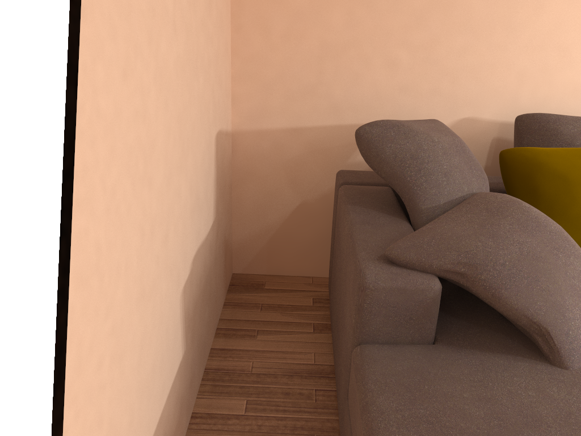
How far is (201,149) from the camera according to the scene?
77.7 inches

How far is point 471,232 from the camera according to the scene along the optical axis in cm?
164

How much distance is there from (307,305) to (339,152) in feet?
2.89

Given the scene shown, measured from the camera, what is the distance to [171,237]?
5.13 feet

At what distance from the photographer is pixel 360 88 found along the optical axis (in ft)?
8.91

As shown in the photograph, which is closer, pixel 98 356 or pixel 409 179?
pixel 98 356

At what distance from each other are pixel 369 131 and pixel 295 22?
951 millimetres

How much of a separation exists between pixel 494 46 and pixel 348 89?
78cm

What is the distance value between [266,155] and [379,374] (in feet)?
5.54

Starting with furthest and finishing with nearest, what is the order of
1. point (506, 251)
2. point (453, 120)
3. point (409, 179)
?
point (453, 120), point (409, 179), point (506, 251)

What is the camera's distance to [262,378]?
223 centimetres

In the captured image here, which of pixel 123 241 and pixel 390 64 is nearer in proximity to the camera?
pixel 123 241

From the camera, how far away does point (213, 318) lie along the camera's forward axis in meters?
2.46

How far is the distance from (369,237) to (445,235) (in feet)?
0.93

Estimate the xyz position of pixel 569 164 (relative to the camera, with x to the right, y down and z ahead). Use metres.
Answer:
(1.22, -0.23, 2.20)

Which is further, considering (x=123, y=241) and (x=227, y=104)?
(x=227, y=104)

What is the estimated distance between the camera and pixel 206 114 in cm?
206

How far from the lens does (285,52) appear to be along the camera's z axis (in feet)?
8.73

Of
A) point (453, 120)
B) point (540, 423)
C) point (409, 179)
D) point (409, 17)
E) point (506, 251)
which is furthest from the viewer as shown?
point (453, 120)

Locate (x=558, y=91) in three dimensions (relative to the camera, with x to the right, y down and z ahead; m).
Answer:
(1.43, -0.68, 2.69)

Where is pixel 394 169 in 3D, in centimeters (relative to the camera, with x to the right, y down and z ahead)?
(41, -19, 197)

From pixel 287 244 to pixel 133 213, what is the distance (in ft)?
6.27

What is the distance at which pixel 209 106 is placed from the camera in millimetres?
2104
